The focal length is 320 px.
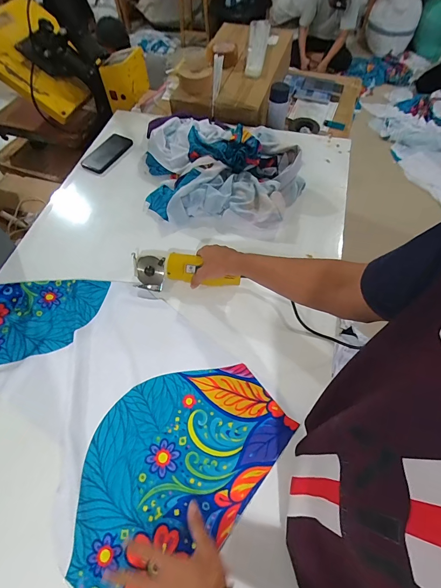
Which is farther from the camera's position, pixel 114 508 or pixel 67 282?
pixel 67 282

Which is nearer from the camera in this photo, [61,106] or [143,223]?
[143,223]

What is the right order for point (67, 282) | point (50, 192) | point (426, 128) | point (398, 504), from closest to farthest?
point (398, 504)
point (67, 282)
point (50, 192)
point (426, 128)

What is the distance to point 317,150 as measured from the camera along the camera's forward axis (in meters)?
0.944

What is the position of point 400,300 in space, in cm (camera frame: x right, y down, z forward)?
(18.5, 0.7, 32.6)

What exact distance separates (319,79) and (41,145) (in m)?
1.173

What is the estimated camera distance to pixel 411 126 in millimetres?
2093

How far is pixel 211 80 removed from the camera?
42.01 inches

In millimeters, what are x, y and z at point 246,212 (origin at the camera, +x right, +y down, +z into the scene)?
(64, -204, 791)

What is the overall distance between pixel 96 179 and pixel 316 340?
30.01 inches

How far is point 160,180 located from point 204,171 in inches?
5.51

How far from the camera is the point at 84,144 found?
47.47 inches

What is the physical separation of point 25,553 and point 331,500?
481mm

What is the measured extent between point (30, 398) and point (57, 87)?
1.098m

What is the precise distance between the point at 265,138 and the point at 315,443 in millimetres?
853

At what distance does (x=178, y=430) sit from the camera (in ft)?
1.894

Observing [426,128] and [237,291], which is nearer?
[237,291]

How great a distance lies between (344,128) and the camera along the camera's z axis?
1.165 metres

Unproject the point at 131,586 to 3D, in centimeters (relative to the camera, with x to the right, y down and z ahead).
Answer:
(-12.5, 41.0, 44.5)

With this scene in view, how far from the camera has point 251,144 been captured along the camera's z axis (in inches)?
32.16

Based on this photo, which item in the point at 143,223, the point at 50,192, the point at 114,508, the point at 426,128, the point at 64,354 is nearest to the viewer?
the point at 114,508

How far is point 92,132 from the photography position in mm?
1185

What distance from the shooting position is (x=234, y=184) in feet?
2.714
